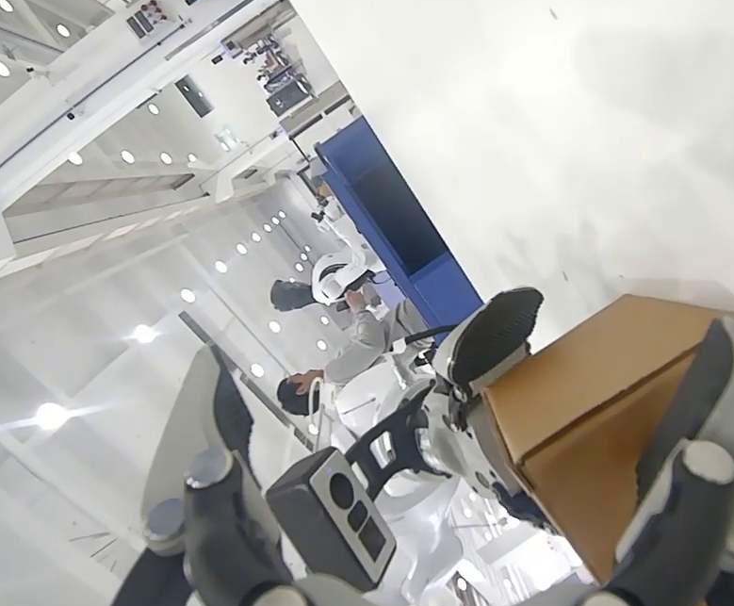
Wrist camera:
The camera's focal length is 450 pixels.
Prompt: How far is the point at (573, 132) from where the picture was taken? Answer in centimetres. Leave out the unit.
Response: 15

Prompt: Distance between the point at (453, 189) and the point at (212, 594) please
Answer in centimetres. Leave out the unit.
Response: 37

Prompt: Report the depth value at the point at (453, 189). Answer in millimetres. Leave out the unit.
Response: 387

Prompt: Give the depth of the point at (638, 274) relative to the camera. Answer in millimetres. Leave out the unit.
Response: 171

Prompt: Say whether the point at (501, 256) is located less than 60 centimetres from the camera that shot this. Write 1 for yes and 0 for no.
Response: 1

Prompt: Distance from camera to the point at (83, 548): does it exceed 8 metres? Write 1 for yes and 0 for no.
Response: 0

